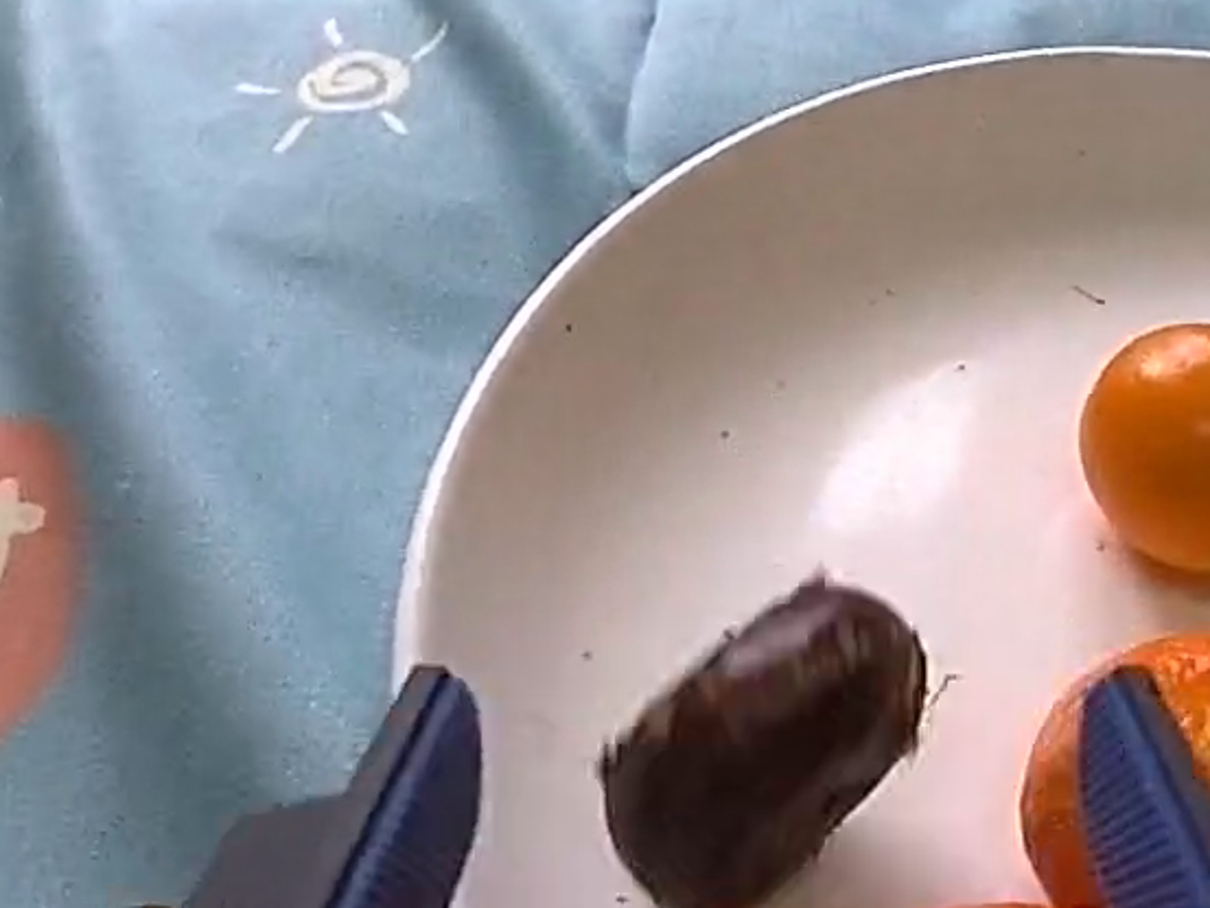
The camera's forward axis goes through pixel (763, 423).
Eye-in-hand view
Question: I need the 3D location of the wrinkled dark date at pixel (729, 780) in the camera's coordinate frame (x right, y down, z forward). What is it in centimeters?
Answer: (-0.5, 4.5, 13.6)

